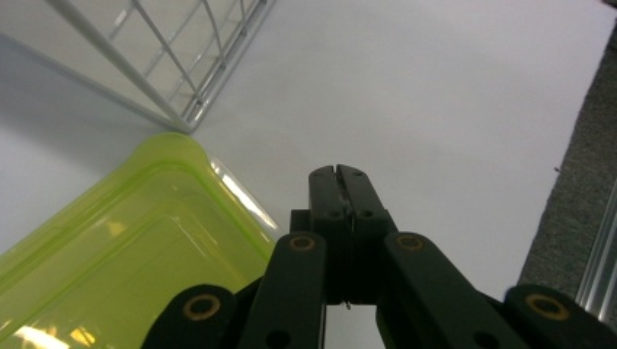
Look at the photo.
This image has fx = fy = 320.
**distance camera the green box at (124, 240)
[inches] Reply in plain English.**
The distance from the camera to the green box at (124, 240) is 6.9 inches.

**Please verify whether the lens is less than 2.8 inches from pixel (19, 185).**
nope

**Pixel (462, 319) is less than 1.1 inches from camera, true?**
nope

